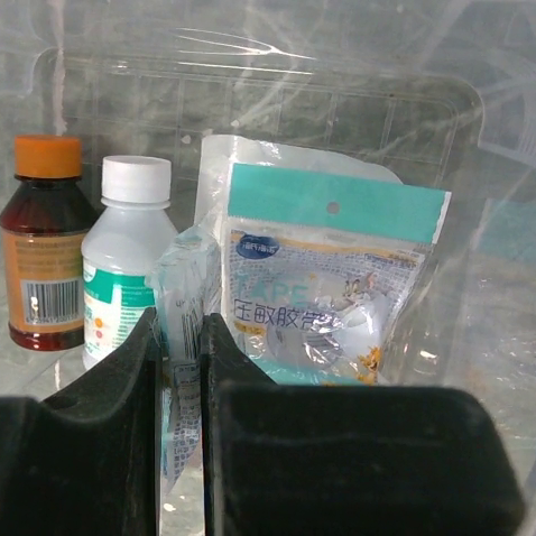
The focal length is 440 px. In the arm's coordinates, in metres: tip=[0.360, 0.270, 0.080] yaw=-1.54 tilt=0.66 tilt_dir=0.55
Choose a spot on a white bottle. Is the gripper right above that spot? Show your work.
White bottle: pixel (132, 232)
Spot straight below the gripper: (229, 283)
Offset right in the picture ≈ -0.039 m
Offset up in the picture ≈ 0.019 m
Picture right, in the arm's axes = (cos(yaw), sin(yaw)) = (cos(-1.54), sin(-1.54)) = (0.031, -1.000)
Picture up, in the arm's axes = (-sin(yaw), cos(yaw)) = (1.000, 0.031)
Move = offset right × picture right + offset up × picture up = -0.039 × (0.031, -1.000) + 0.019 × (1.000, 0.031) = (0.018, 0.040) m
Target = tip + move = (0.360, 0.270) + (0.018, 0.040) = (0.378, 0.310) m
Length of the move = √(0.018² + 0.040²) = 0.044 m
Lined up (within 0.02 m)? 0.044 ≥ 0.02, so no
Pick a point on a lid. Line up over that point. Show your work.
Lid: pixel (43, 156)
Spot straight below the gripper: (229, 283)
Offset right in the picture ≈ -0.084 m
Offset up in the picture ≈ 0.048 m
Picture right, in the arm's axes = (cos(yaw), sin(yaw)) = (cos(-1.54), sin(-1.54)) = (0.031, -1.000)
Picture up, in the arm's axes = (-sin(yaw), cos(yaw)) = (1.000, 0.031)
Move = offset right × picture right + offset up × picture up = -0.084 × (0.031, -1.000) + 0.048 × (1.000, 0.031) = (0.045, 0.085) m
Target = tip + move = (0.360, 0.270) + (0.045, 0.085) = (0.405, 0.355) m
Length of the move = √(0.045² + 0.085²) = 0.096 m
Lined up before moving (within 0.02 m)? 0.096 ≥ 0.02, so no
